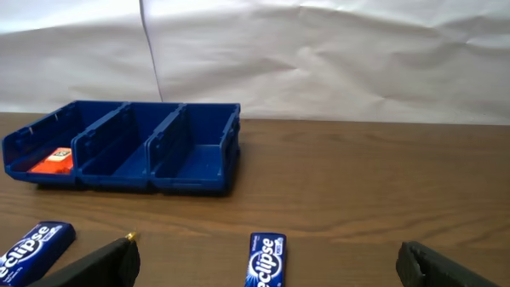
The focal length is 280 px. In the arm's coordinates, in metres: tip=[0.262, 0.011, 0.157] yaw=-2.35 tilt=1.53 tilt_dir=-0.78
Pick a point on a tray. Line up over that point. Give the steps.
Tray: pixel (128, 146)
Where the gripper would land: below the picture
Offset right in the picture ≈ -0.250 m
Offset up in the picture ≈ 0.337 m
Picture right, in the arm's axes = (cos(yaw), sin(yaw)) = (cos(-2.35), sin(-2.35)) = (-0.703, -0.711)
Picture up, in the arm's axes = (-sin(yaw), cos(yaw)) = (0.711, -0.703)
Move = offset right × picture right + offset up × picture up = -0.250 × (-0.703, -0.711) + 0.337 × (0.711, -0.703) = (0.415, -0.059) m
New position = tip + move = (0.262, 0.011) + (0.415, -0.059) = (0.677, -0.048) m
Distance to move = √(0.415² + (-0.059)²) = 0.419 m
Lined up before the move (within 0.02 m)? 0.419 ≥ 0.02, so no
